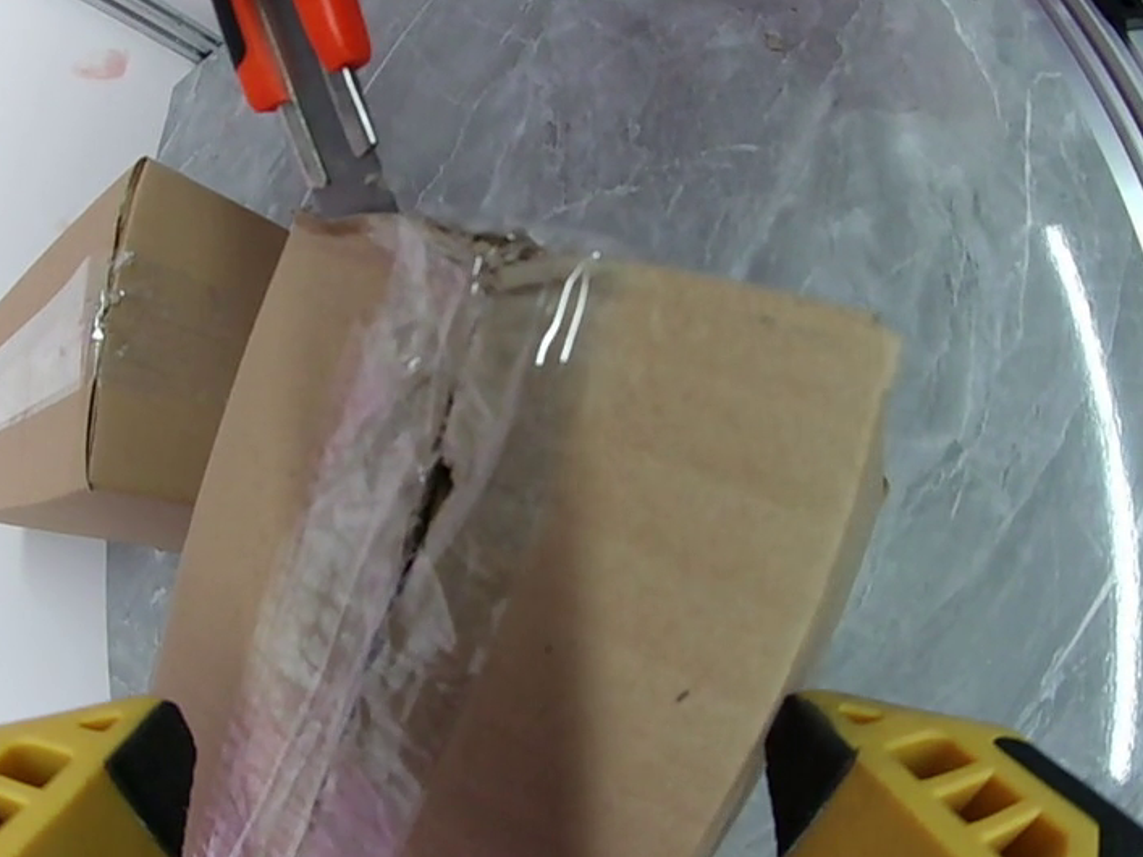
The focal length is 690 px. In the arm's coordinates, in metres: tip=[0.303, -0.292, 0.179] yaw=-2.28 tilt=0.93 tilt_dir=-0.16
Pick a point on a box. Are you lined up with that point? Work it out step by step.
Box: at (613, 548)
Where the gripper would land if lowered vertically: (553, 723)
Gap right in the image ≈ 0.011 m
Gap up in the image ≈ 0.029 m
Image right, in the arm's axes = (cos(yaw), sin(yaw)) = (cos(-2.28), sin(-2.28)) = (-0.651, -0.759)
Image up, in the arm's axes = (-sin(yaw), cos(yaw)) = (0.759, -0.651)
Move = gap right * image right + gap up * image up = 0.011 * (-0.651, -0.759) + 0.029 * (0.759, -0.651) = (0.015, -0.027) m
Target = tip + move = (0.303, -0.292) + (0.015, -0.027) = (0.318, -0.319) m
Length of the move = sqrt(0.015^2 + (-0.027)^2) = 0.031 m
Lined up (within 0.02 m)? 0.031 >= 0.02, so no
